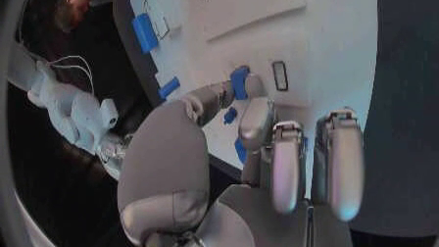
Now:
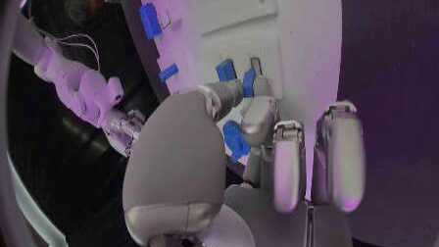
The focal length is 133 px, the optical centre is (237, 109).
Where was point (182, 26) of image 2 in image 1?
[183, 34]
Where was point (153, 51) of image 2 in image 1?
[150, 66]
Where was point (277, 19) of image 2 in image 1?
[306, 12]
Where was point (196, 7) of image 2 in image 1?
[200, 8]
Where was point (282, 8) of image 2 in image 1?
[311, 0]
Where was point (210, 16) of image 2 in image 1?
[218, 16]
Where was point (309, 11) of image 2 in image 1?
[342, 3]
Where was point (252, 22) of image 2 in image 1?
[272, 19]
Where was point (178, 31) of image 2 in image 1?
[179, 40]
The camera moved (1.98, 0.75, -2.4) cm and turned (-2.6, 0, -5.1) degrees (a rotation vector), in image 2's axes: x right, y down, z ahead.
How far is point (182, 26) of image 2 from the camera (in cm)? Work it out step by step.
Same point in image 1: (183, 34)
Lens distortion: too large to triangulate
Estimated depth ≈ 18.7 cm
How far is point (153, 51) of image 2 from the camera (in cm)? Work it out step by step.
Same point in image 1: (150, 66)
Lens distortion: too large to triangulate
Estimated depth ≈ 33.7 cm
